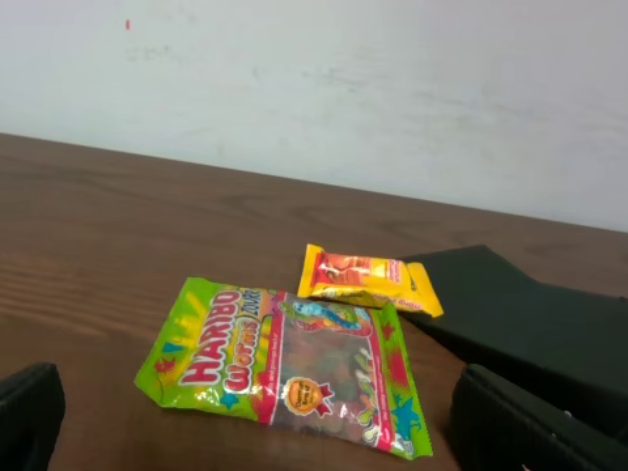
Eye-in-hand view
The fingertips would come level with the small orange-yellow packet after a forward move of 250 mm.
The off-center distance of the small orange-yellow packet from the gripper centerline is 102 mm to the right.
